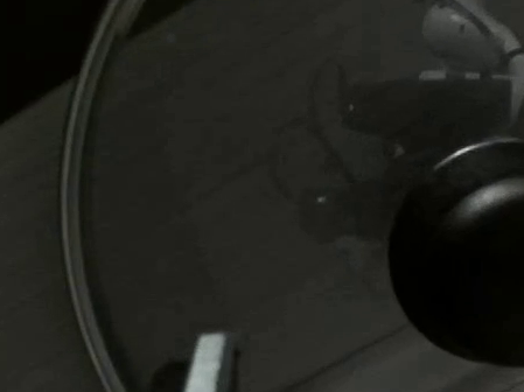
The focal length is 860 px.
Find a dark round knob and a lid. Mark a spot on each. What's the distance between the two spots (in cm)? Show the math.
Dark round knob: at (505, 239), depth: about 19.0 cm
Lid: at (463, 163), depth: about 20.0 cm
Difference across the image: about 2.0 cm
Depth difference = 20.0 - 19.0 = 1.0 cm
Total distance = sqrt(difference across the image^2 + depth difference^2) = sqrt(2.0^2 + 1.0^2) = 2.2 cm
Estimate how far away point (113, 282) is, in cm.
27.7
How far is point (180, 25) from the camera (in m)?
0.252
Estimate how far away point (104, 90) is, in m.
0.258
